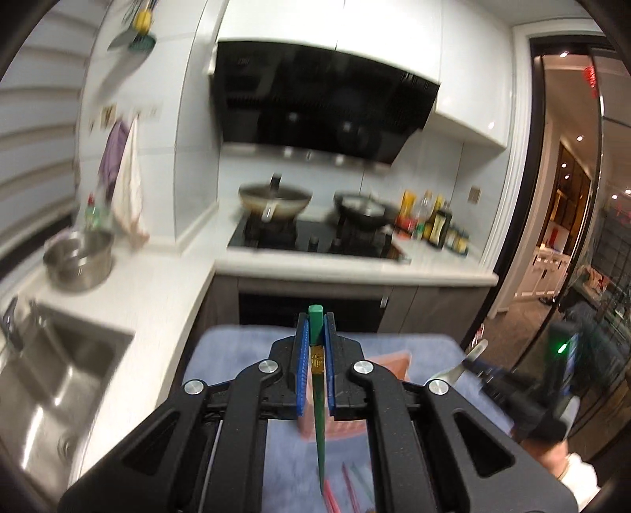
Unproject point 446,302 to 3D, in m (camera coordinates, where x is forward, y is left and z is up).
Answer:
(1.013, -0.617, -0.216)

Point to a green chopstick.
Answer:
(318, 403)

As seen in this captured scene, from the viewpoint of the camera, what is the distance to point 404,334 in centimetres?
106.2

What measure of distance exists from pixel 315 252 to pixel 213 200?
638 millimetres

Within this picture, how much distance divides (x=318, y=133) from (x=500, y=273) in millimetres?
1200

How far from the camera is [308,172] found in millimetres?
1246

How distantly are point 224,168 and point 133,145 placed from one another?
0.654 metres

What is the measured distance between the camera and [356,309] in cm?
94.6

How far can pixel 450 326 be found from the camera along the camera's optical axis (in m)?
1.105

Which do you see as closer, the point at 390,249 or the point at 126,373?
the point at 126,373

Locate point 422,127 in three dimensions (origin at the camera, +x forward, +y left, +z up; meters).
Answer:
(0.891, -0.470, 0.567)

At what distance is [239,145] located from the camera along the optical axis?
107.1 cm

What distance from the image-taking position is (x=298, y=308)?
90.6 centimetres

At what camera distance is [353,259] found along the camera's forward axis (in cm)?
94.4

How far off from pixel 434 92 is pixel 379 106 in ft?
0.832

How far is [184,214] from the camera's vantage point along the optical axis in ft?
2.562

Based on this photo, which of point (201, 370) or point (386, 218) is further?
point (386, 218)

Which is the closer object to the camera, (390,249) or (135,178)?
(135,178)
